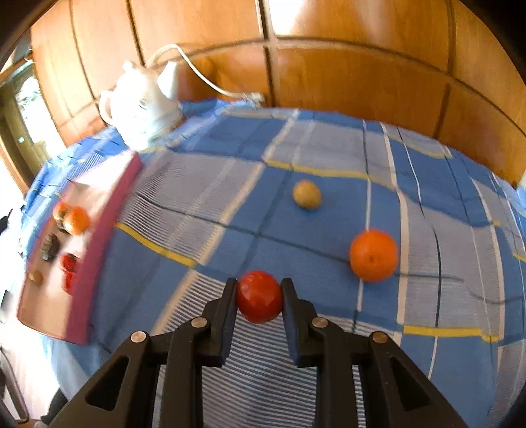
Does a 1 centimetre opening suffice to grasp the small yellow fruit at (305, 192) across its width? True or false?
false
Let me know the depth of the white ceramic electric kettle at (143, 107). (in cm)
28.5
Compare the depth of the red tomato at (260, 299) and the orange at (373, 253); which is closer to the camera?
red tomato
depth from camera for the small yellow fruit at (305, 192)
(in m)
0.185
